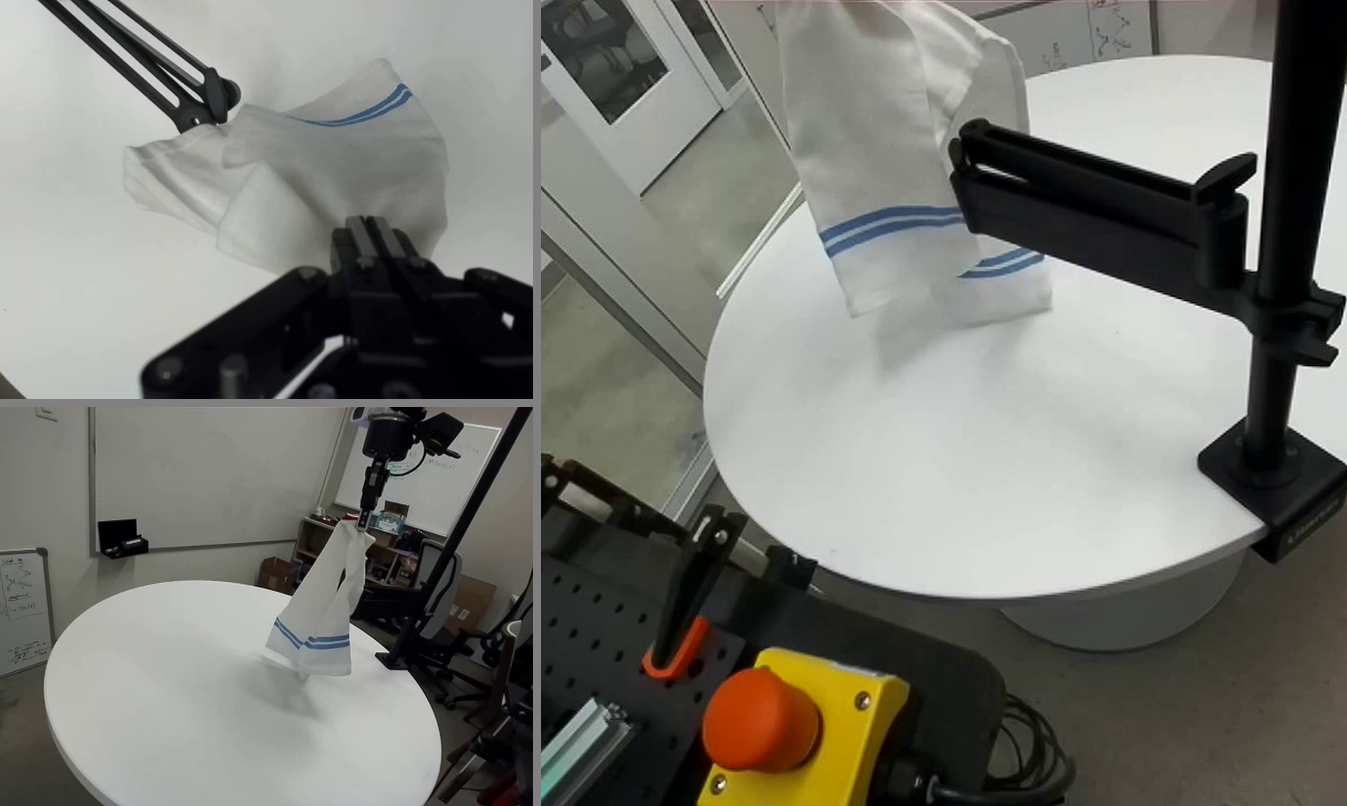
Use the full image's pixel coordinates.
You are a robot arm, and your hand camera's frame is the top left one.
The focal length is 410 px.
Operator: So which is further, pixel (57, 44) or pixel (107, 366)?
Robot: pixel (107, 366)
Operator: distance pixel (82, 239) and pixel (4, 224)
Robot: approximately 10.5cm
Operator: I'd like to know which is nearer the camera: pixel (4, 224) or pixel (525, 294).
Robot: pixel (525, 294)
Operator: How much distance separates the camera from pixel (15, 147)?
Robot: approximately 54.9cm
